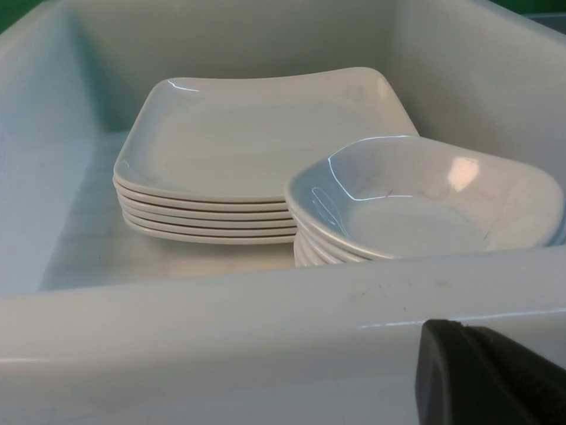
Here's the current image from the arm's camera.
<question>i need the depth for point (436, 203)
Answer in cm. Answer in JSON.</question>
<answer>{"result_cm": 30.3}</answer>
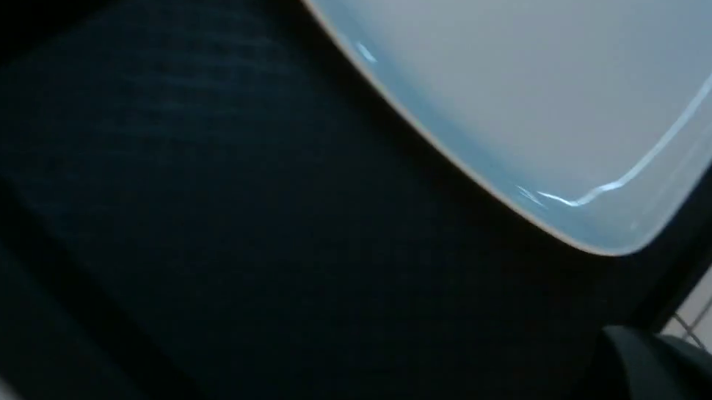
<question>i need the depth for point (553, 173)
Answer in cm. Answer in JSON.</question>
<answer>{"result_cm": 30.1}</answer>
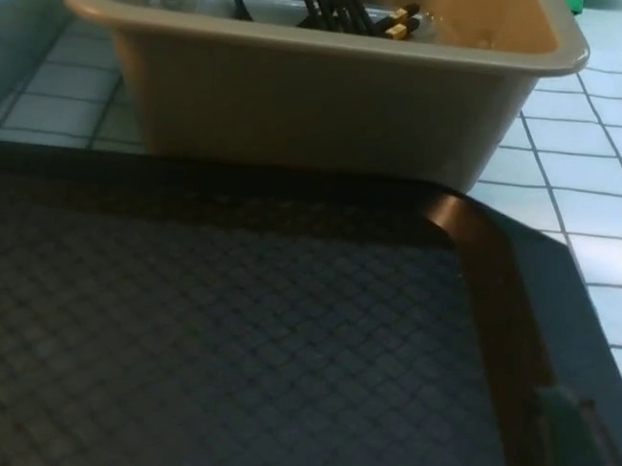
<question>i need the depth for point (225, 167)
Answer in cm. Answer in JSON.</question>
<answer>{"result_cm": 40.6}</answer>
